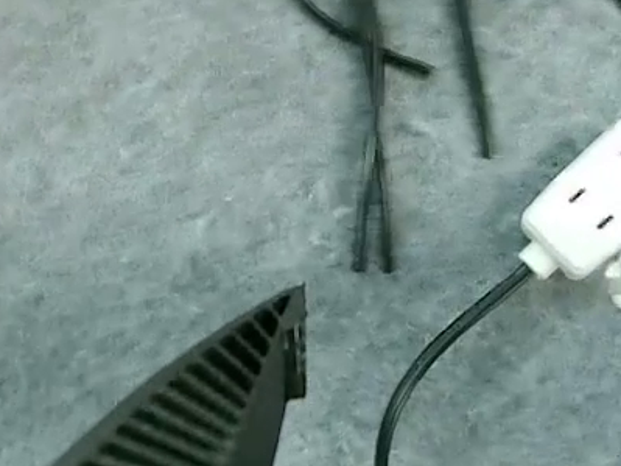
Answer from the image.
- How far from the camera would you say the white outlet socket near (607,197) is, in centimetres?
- The camera is 21.4 cm from the white outlet socket near (607,197).
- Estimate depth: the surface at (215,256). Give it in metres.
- Looks like 0.256 m.
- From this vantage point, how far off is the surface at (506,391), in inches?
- 9.3 in from the camera.
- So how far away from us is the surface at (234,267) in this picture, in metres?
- It's roughly 0.255 m from the lens.
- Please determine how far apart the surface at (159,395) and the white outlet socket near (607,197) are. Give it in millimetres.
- Best guess: 164 mm.
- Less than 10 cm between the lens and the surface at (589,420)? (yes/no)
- No.
